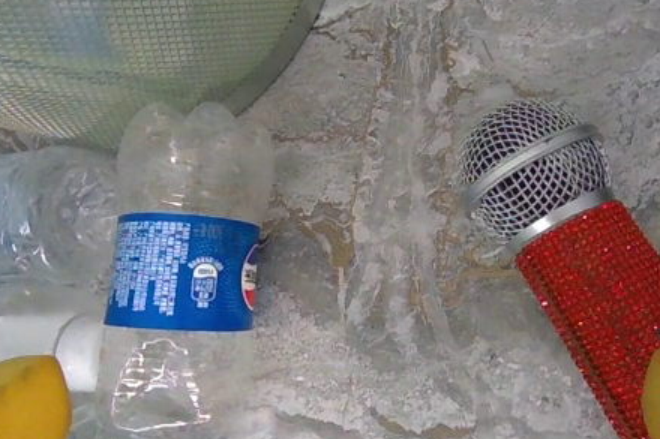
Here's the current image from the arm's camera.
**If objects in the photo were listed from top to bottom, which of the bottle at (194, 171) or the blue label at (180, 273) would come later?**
The blue label.

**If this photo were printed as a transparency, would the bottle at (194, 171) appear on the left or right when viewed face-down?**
Right.

